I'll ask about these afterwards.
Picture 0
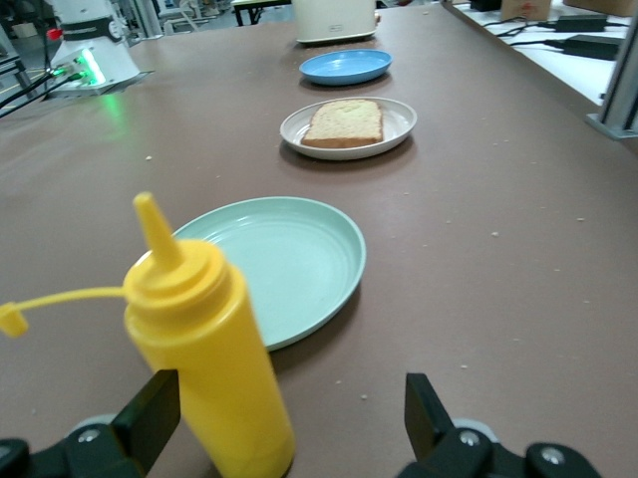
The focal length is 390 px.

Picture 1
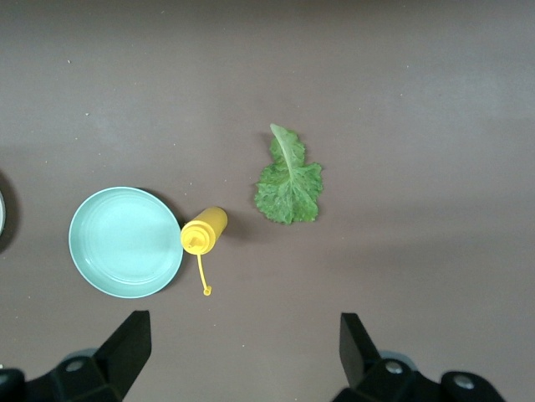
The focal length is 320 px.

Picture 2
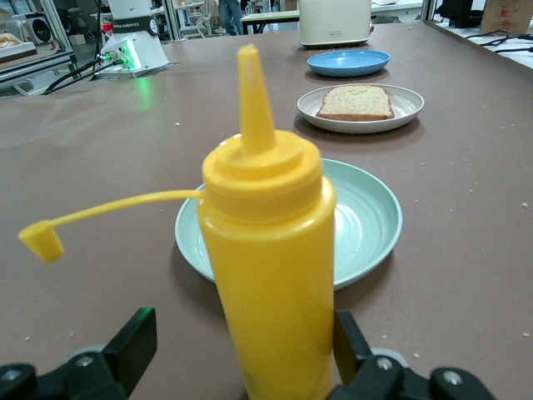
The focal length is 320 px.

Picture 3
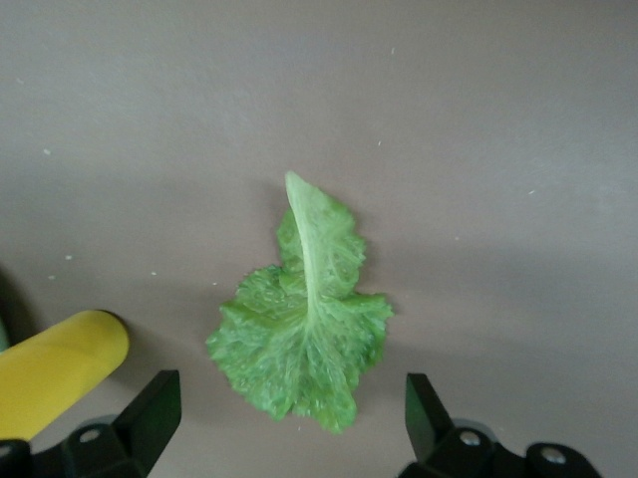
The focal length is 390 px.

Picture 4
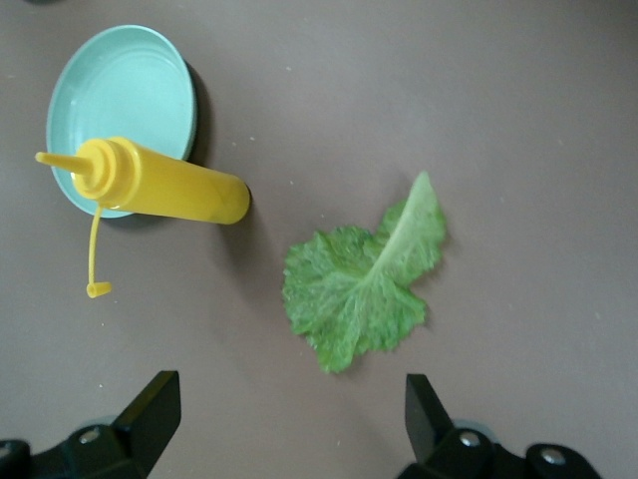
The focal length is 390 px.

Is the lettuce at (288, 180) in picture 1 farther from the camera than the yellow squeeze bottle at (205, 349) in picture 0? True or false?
True.
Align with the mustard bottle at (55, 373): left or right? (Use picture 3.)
Left.
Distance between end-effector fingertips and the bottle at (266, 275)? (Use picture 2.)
7.6 centimetres.
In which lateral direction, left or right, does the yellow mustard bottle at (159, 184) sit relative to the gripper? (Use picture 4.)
Left.
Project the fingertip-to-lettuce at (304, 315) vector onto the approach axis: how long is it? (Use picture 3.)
8.6 centimetres.
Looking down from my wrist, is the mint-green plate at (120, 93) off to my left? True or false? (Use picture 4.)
True.
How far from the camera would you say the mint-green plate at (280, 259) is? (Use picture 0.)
36.4 centimetres.
